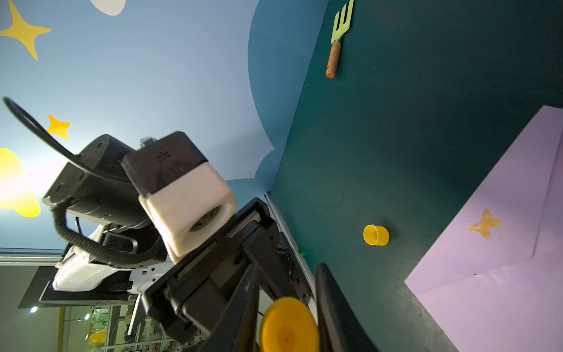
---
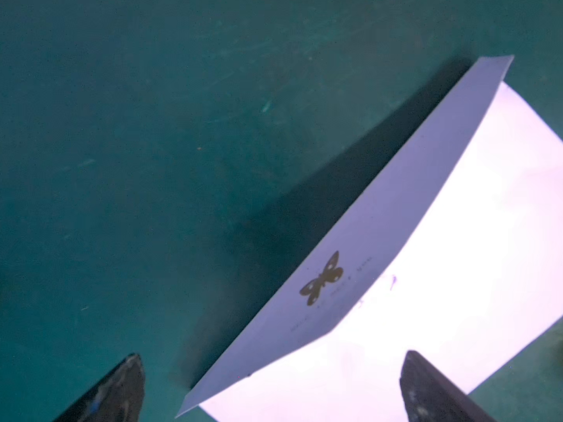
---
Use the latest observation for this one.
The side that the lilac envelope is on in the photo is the right.
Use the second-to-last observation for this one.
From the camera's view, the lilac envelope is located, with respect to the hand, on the right.
